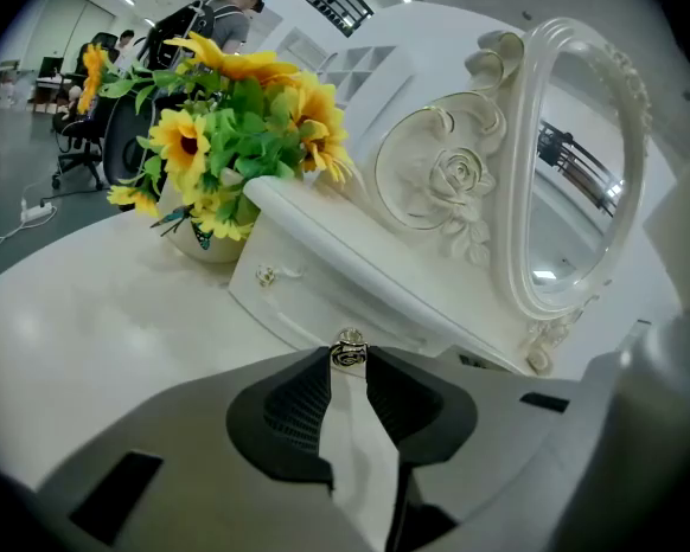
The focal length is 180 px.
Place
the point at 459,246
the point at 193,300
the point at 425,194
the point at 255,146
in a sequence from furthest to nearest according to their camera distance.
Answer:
1. the point at 459,246
2. the point at 425,194
3. the point at 193,300
4. the point at 255,146

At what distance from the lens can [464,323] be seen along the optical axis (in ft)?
0.356

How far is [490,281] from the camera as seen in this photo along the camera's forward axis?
0.747ft

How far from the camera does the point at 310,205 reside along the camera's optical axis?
3.63 inches

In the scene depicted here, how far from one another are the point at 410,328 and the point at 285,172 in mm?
120

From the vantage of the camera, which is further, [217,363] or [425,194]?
[425,194]

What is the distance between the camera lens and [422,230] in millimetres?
199

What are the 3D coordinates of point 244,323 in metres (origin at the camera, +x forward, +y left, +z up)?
(0.115, 0.070, -0.034)

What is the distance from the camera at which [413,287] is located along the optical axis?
94mm

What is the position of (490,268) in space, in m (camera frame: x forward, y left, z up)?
(0.217, -0.210, 0.008)

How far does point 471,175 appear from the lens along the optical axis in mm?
147

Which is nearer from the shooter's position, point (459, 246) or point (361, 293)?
point (361, 293)

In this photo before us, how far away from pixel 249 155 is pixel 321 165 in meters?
0.046

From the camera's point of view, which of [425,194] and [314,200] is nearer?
[314,200]

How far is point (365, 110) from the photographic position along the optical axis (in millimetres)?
953

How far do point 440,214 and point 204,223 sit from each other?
217 mm

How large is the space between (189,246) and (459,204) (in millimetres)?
261

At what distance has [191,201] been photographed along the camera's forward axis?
0.228 ft

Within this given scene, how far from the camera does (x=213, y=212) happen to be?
3.16 inches

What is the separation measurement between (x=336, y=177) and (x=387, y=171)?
0.082 metres

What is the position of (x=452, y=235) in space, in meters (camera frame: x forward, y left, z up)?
(0.200, -0.134, 0.050)

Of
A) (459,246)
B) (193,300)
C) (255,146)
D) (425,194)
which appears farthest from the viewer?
(459,246)

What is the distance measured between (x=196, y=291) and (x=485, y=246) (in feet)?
1.034
